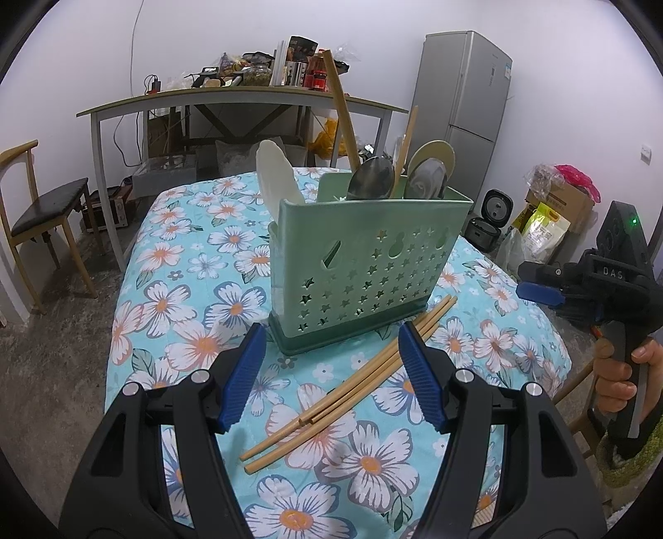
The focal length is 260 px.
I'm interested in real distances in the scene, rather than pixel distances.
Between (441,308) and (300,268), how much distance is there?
205 millimetres

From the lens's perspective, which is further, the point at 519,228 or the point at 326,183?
the point at 519,228

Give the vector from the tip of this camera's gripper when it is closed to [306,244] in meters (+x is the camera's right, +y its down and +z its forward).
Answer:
(-0.017, -0.047, 0.029)

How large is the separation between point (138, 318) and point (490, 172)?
2.656m

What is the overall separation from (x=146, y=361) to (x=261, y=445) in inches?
4.84

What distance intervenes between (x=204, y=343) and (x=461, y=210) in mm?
268

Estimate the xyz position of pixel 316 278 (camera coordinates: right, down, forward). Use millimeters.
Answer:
(-12, 11, 182)

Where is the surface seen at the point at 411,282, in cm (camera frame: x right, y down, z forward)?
(8.0, 1.9, 25.0)

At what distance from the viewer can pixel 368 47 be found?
1597mm

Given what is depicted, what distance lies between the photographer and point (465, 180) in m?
1.969

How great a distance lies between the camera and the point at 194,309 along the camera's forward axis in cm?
22.7

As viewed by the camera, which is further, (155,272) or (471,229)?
(471,229)

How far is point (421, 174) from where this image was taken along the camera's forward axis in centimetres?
20.9

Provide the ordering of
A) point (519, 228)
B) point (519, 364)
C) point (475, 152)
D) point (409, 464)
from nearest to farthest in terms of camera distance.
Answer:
point (409, 464), point (519, 364), point (519, 228), point (475, 152)

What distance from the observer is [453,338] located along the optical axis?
0.257 meters

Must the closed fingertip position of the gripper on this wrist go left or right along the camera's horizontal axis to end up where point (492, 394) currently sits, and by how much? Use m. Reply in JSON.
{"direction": "right", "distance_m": 0.051}

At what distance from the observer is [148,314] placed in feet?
0.670

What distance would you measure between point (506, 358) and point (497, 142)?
244.8 centimetres

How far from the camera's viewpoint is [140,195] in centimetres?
81.9

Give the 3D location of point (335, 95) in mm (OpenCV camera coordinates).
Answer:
(1, -94, 120)

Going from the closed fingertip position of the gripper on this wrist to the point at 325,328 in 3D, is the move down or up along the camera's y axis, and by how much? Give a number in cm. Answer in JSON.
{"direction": "down", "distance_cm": 2.4}

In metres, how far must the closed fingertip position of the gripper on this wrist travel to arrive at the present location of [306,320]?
0.080

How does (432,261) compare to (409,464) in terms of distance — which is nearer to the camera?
(409,464)

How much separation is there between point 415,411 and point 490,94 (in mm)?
2369

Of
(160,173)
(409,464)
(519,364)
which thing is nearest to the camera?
(409,464)

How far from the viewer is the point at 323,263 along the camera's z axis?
17.6 centimetres

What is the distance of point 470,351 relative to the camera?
0.798ft
